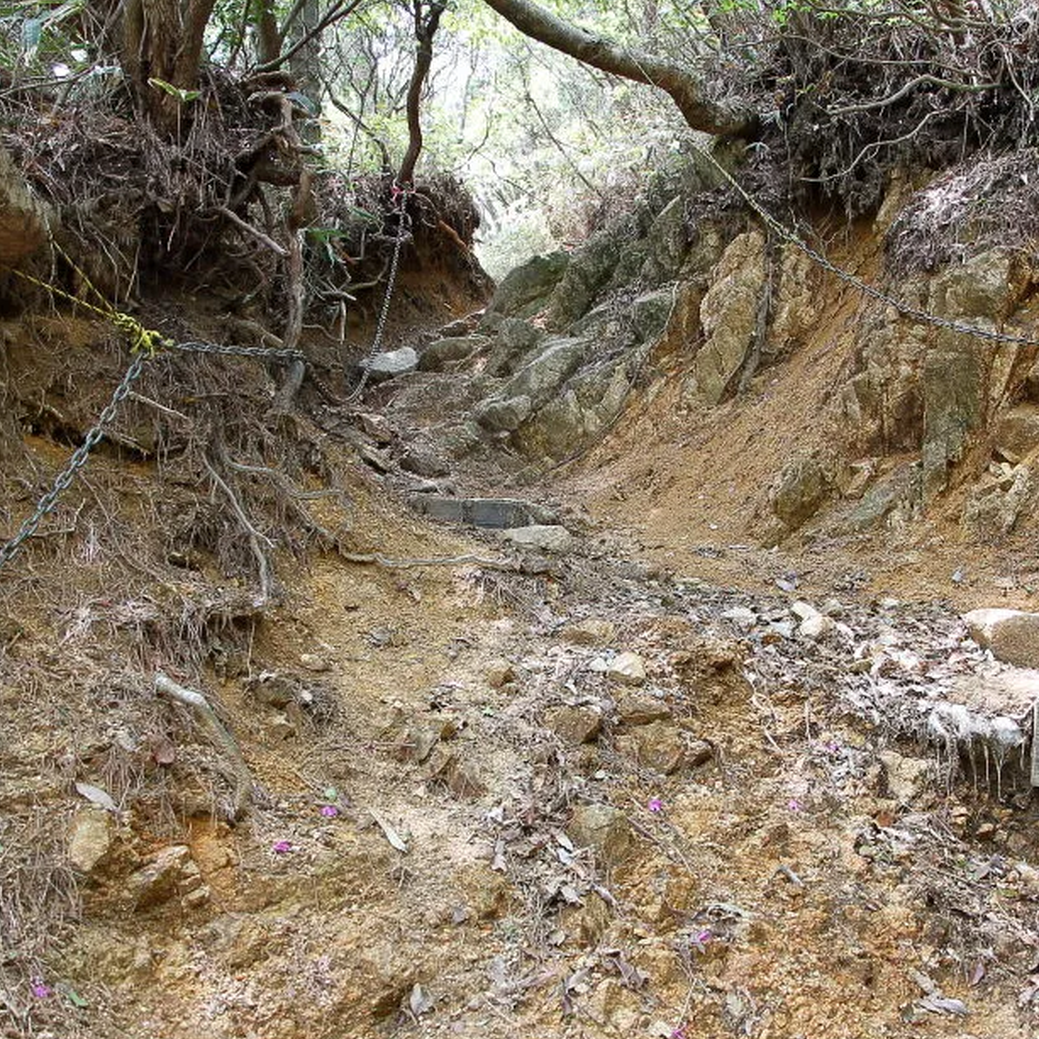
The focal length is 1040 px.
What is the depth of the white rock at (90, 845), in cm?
289.1
